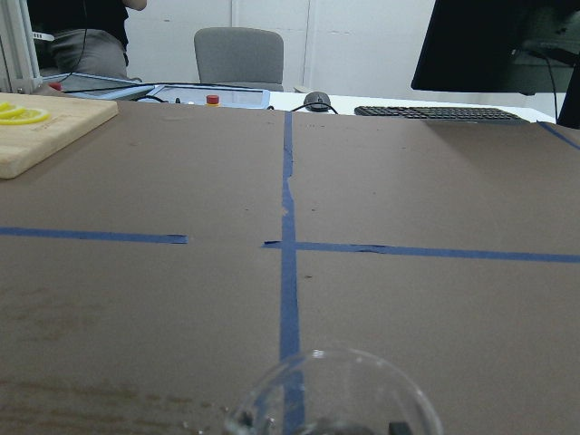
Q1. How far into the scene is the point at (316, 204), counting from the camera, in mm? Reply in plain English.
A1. The point at (316, 204) appears at a camera distance of 364 mm.

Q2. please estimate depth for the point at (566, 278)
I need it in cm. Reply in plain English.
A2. From the lens, the point at (566, 278) is about 28.6 cm away.

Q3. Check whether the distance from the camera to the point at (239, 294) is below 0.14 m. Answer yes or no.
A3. no

